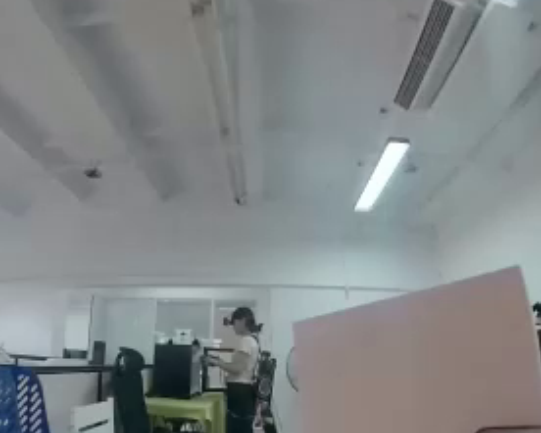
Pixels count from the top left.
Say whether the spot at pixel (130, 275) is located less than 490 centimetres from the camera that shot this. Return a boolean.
true
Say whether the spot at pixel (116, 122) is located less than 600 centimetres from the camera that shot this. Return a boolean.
true
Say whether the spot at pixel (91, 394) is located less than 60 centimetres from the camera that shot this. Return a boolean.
false
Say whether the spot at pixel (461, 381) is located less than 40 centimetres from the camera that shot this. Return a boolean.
true
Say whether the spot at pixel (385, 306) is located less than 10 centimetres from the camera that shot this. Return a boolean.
false
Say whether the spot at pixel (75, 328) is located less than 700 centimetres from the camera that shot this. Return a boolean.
true
